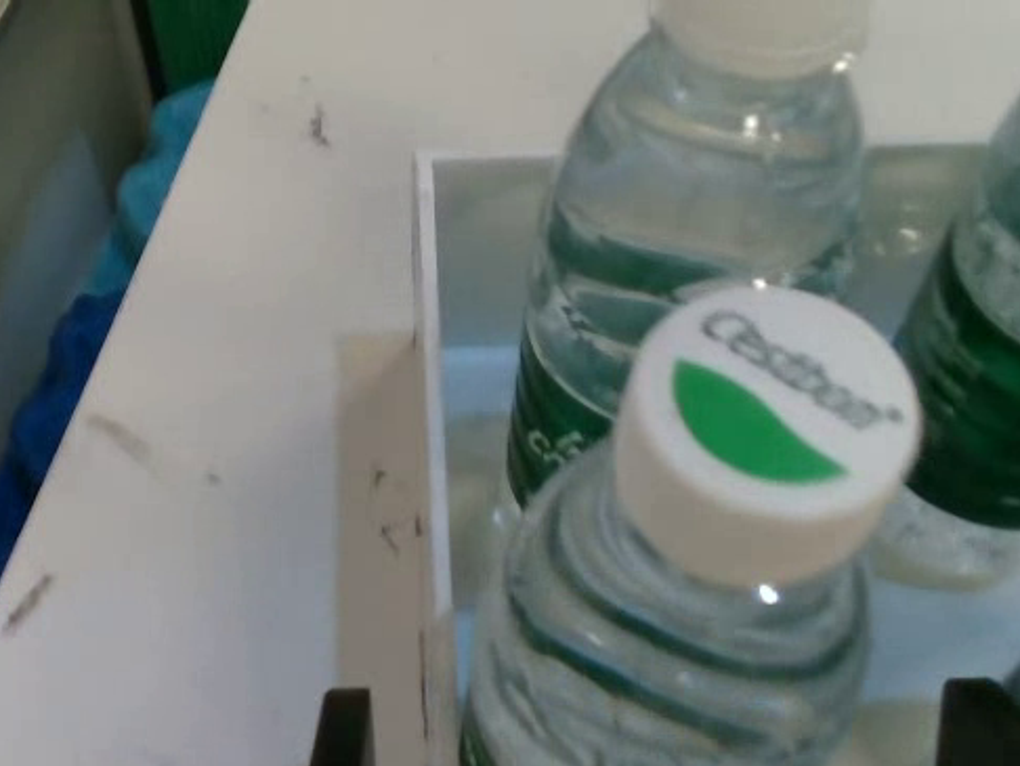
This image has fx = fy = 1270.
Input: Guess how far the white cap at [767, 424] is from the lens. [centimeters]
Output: 14.0
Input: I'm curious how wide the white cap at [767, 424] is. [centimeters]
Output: 3.1
